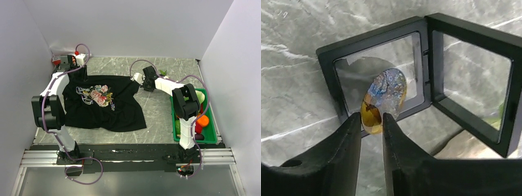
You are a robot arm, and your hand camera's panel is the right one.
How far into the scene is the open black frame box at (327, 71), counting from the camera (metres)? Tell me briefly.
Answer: The camera sees the open black frame box at (327, 71) at a depth of 0.138 metres.
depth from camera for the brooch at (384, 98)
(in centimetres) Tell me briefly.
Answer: The brooch at (384, 98) lies at roughly 15.5 centimetres from the camera.
